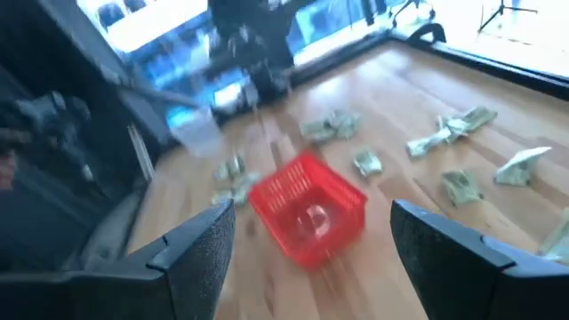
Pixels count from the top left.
[request] How far to go forward till I'm level with the red basket at (307, 204), in m? Round it. Use a full sentence.
[reply] The remaining forward travel before the fingers are even with the red basket at (307, 204) is 0.29 metres.
